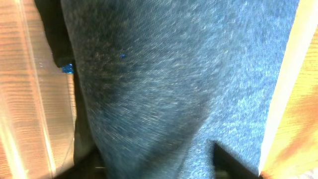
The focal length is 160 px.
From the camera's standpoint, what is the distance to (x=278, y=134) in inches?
19.00

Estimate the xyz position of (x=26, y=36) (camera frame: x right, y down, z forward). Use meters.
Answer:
(-0.161, -0.065, 0.194)

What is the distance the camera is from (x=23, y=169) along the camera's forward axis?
0.249m

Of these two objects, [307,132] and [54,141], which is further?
[307,132]

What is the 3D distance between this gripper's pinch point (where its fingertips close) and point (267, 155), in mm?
558

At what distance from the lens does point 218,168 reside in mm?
76

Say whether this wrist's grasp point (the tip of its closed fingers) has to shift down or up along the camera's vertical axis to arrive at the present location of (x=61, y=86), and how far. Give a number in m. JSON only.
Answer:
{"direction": "up", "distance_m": 0.038}

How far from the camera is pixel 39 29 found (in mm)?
196

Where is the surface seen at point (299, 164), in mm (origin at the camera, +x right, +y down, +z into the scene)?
(542, 289, 617)

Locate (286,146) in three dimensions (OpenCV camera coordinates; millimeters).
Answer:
(419, 186, 527)

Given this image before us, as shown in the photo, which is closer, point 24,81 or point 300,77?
point 24,81

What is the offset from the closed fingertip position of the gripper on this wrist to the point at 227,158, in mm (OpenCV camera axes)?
(31, -4, -25)

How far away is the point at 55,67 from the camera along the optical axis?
21.6 centimetres

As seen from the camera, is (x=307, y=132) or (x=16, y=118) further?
(x=307, y=132)

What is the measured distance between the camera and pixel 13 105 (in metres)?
0.214

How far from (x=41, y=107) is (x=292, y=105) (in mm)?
586

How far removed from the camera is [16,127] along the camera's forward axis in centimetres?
22.5

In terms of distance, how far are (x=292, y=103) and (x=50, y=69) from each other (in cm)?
57.4

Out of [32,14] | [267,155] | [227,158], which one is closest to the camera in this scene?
[227,158]

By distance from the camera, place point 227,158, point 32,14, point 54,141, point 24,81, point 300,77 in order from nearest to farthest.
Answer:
point 227,158, point 32,14, point 24,81, point 54,141, point 300,77

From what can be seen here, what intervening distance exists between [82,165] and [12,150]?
260 mm

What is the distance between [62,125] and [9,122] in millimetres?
65

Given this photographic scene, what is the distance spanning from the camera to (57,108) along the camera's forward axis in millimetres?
236

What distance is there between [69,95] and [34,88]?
4.3cm

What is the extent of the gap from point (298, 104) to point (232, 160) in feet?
1.771

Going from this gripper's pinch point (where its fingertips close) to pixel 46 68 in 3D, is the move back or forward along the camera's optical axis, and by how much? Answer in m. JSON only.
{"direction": "forward", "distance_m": 0.118}

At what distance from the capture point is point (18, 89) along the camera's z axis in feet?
0.689
